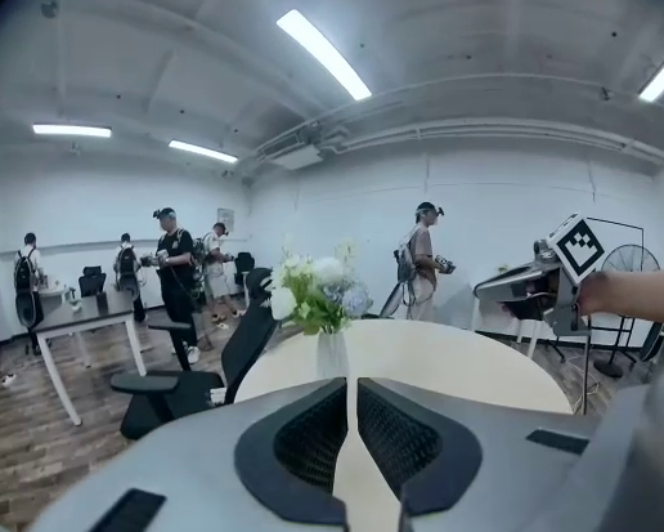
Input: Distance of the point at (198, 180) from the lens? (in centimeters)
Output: 368.5cm
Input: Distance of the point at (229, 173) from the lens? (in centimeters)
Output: 393.2cm
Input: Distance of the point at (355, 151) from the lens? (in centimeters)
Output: 313.1cm
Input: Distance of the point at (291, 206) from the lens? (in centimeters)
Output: 399.3cm
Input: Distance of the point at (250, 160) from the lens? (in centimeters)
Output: 383.6cm
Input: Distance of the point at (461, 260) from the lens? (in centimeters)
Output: 229.7cm
